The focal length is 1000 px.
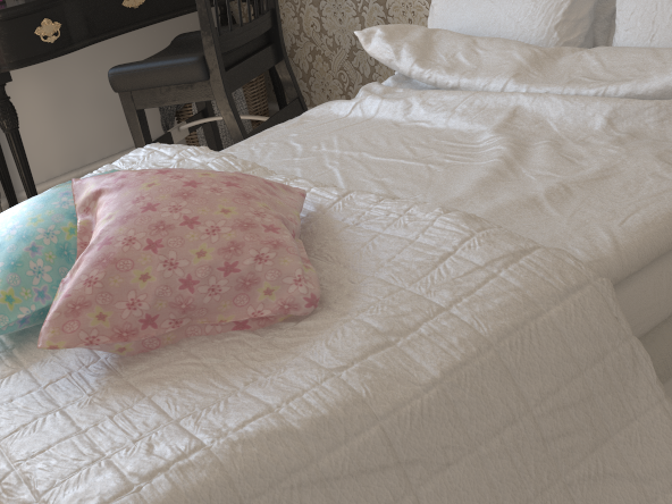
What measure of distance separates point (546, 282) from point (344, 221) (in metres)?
0.40

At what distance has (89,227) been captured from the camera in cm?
145

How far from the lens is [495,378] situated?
1.14 meters

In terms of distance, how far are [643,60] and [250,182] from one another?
83cm

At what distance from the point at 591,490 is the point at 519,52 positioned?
1115mm

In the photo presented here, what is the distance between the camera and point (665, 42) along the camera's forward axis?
1.90 m

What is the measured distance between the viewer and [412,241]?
53.7 inches

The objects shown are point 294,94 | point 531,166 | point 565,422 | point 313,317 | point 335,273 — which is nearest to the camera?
point 565,422

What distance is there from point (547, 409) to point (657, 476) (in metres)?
0.16

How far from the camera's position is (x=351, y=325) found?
121cm

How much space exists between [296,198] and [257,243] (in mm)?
231

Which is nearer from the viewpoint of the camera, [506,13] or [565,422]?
[565,422]

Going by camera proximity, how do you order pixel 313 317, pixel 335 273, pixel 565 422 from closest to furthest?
pixel 565 422 < pixel 313 317 < pixel 335 273

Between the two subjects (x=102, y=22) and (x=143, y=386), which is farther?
(x=102, y=22)

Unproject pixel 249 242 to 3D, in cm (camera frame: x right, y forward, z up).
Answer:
(-11, 131, 1)

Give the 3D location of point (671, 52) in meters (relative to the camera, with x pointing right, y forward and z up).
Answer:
(0.61, 1.80, 0.36)

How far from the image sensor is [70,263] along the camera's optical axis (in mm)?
1476

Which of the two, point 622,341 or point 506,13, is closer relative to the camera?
point 622,341

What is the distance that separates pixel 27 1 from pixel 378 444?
2.42m

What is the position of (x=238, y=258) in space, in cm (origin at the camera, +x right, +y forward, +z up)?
(-12, 130, -1)

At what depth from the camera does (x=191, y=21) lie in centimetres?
384

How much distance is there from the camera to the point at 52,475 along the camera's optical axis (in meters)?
1.09

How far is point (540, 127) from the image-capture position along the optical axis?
70.9 inches
